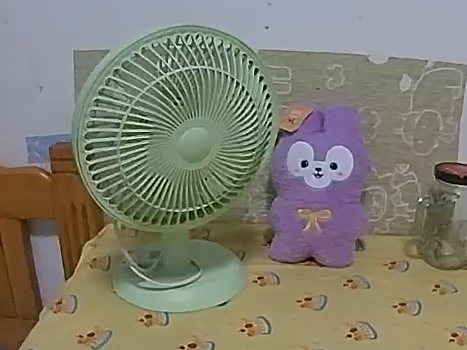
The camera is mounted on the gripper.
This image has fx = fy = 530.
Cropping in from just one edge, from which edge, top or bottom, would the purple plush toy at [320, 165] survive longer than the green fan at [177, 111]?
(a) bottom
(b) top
(b) top
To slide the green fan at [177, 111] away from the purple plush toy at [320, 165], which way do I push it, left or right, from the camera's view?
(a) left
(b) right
(a) left
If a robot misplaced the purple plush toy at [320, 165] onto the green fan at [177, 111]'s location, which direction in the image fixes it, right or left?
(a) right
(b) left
(a) right
